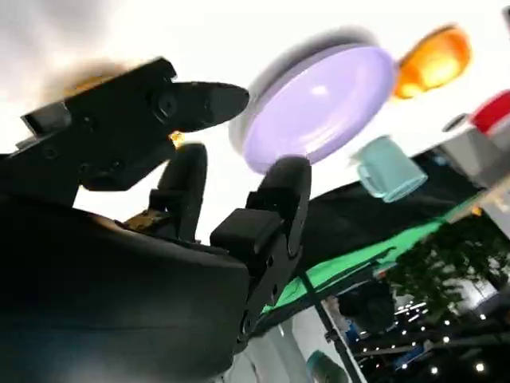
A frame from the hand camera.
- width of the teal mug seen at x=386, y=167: 11.8 cm
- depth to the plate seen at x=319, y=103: 36.4 cm
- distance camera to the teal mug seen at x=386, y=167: 52.7 cm
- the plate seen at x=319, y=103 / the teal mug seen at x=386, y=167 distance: 22.7 cm
